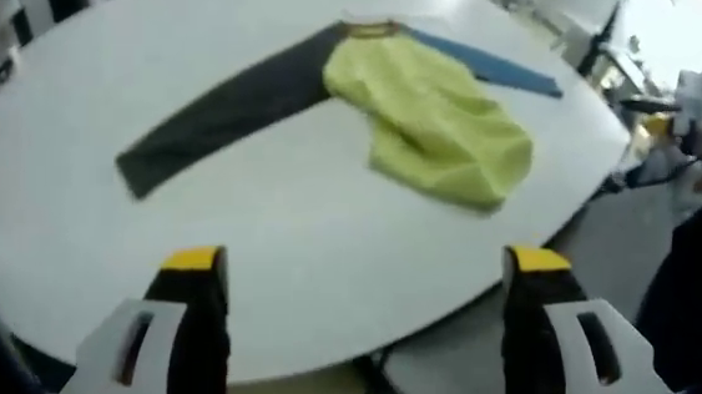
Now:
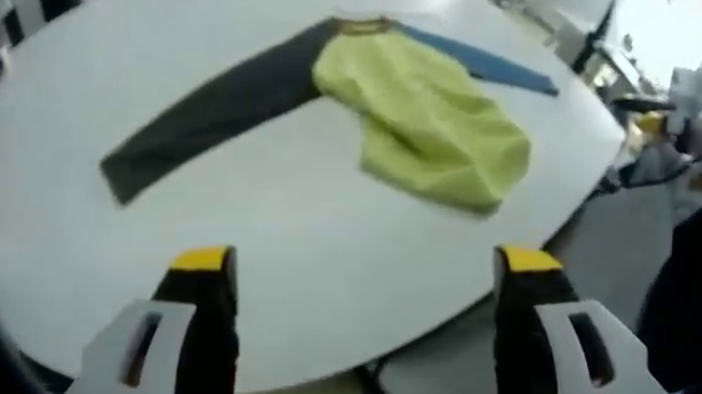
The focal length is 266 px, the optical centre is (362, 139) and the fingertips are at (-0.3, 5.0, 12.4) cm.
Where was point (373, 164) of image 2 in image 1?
[381, 163]
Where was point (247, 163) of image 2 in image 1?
[258, 162]
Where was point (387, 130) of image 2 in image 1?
[395, 130]
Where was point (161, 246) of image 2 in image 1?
[170, 242]
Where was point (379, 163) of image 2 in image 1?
[387, 162]
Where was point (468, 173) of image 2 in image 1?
[471, 172]
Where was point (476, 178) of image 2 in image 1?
[480, 177]
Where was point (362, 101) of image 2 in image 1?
[371, 103]
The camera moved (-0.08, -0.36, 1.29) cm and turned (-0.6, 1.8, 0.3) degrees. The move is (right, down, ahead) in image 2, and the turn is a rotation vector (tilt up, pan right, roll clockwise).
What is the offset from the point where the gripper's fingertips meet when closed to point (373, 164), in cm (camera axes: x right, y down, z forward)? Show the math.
Same point in image 1: (381, 163)
Lens distortion: small
Without the rotation = (381, 163) rotated by (0.6, -1.8, -0.3) degrees = (373, 160)
Parallax in y = 160 − 164 = -4 px, too small to triangulate
Depth by eye ≈ 29.6 cm
Right of the camera = (x − centre x) × depth ÷ focal length = (373 − 362) × 29.6 ÷ 266 = 1.2 cm
Down from the camera = (y − centre y) × depth ÷ focal length = (164 − 139) × 29.6 ÷ 266 = 2.8 cm
Offset = (right, down, depth) − fingertips = (1.2, 2.8, 29.6) − (-0.3, 5.0, 12.4) = (1.5, -2.2, 17.2) cm
If I closed now, would that point be between the fingertips? no
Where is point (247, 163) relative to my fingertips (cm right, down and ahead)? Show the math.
Same point in image 1: (258, 162)
Lens distortion: small
Without the rotation = (258, 162) rotated by (0.6, -1.8, -0.3) degrees = (248, 160)
Parallax in y = 160 − 163 = -3 px, too small to triangulate
Depth by eye ≈ 27.3 cm
Right of the camera ≈ -12.7 cm
Down from the camera ≈ 2.7 cm
Offset = (right, down, depth) − fingertips = (-12.7, 2.7, 27.3) − (-0.3, 5.0, 12.4) = (-12.4, -2.3, 14.9) cm
If I closed now, would that point be between the fingertips? no
